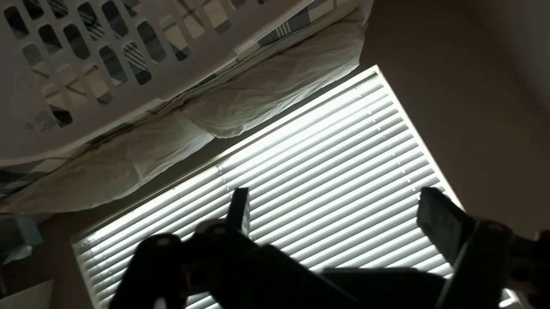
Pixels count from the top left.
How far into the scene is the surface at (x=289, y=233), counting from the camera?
1.39 m.
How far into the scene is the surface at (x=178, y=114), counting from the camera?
1.01 m.
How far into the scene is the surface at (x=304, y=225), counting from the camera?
1.38 m.
